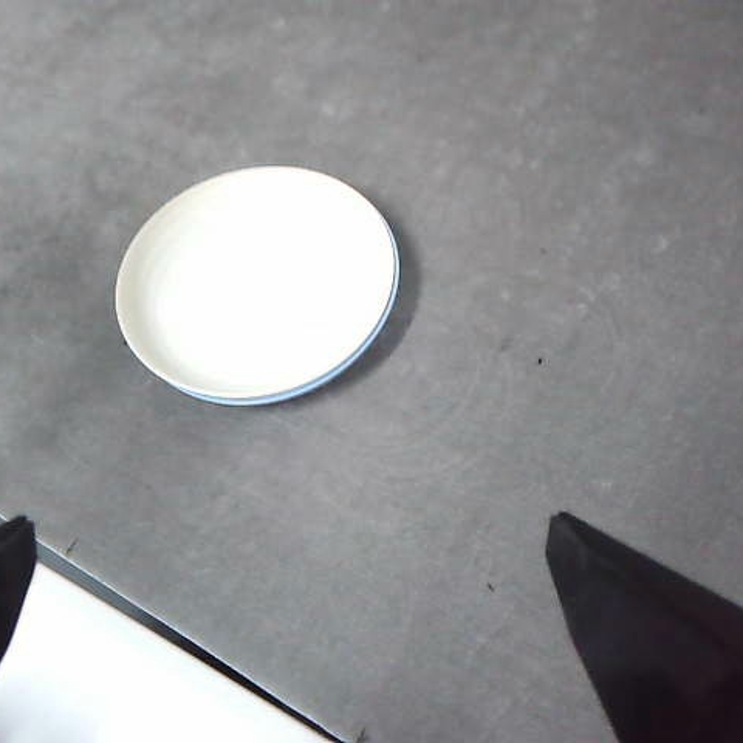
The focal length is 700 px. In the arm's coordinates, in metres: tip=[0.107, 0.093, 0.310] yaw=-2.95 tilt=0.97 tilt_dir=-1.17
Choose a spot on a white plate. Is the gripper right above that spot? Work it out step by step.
White plate: at (254, 284)
Spot straight below the gripper: (450, 722)
Gap right in the image ≈ -0.107 m
Gap up in the image ≈ 0.293 m
Image right, in the arm's axes = (cos(yaw), sin(yaw)) = (cos(-2.95), sin(-2.95)) = (-0.982, -0.190)
Image up, in the arm's axes = (-sin(yaw), cos(yaw)) = (0.190, -0.982)
Move = gap right · image right + gap up · image up = -0.107 · (-0.982, -0.190) + 0.293 · (0.190, -0.982) = (0.161, -0.267) m
Target = tip + move = (0.107, 0.093) + (0.161, -0.267) = (0.268, -0.174) m
Length of the move = √(0.161² + (-0.267)²) = 0.312 m
Lined up (within 0.02 m)? 0.312 ≥ 0.02, so no
